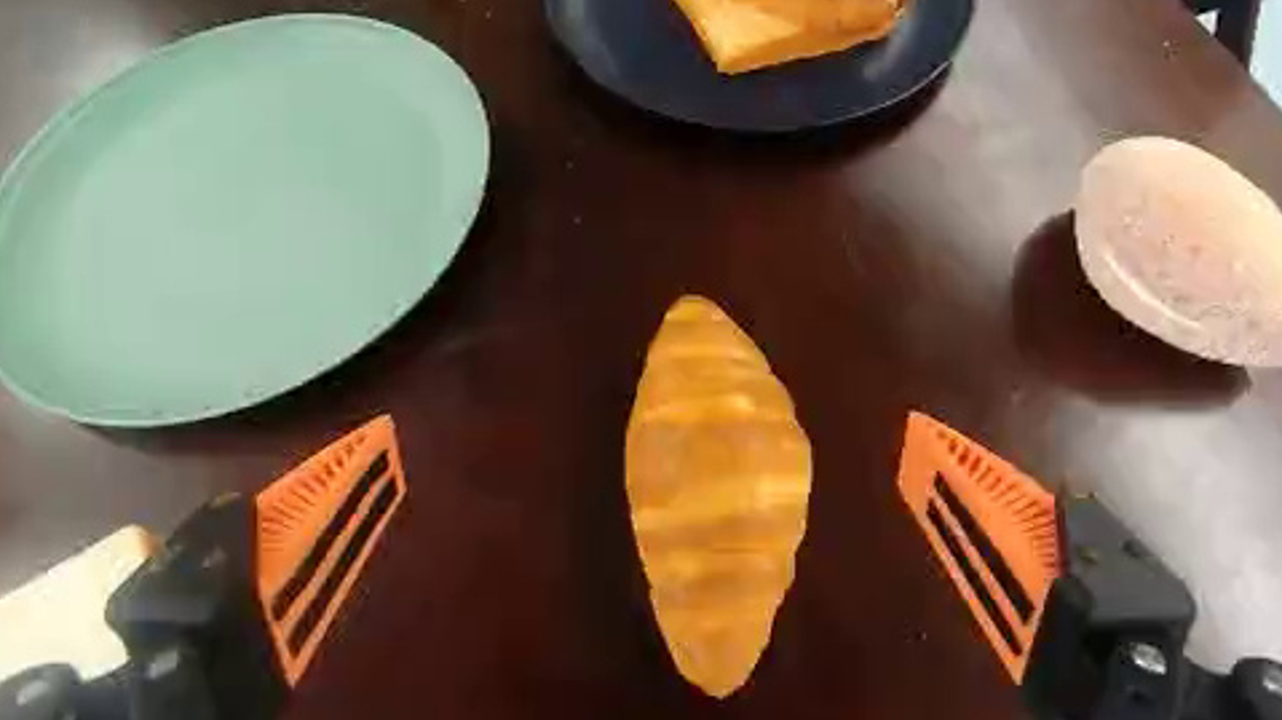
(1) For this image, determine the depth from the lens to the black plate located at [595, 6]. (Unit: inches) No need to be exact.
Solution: It's roughly 15 inches from the lens.
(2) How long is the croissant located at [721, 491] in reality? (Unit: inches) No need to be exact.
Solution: That's around 5 inches.
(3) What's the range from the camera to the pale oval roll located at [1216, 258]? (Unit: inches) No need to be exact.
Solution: 9 inches, roughly.
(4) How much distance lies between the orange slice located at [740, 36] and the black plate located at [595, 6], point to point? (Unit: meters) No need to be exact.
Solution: Estimated: 0.10 meters.
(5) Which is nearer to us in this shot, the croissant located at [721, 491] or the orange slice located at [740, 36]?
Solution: The croissant, by the look of it.
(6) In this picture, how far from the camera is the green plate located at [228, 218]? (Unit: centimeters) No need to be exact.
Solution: About 31 centimeters from the camera.
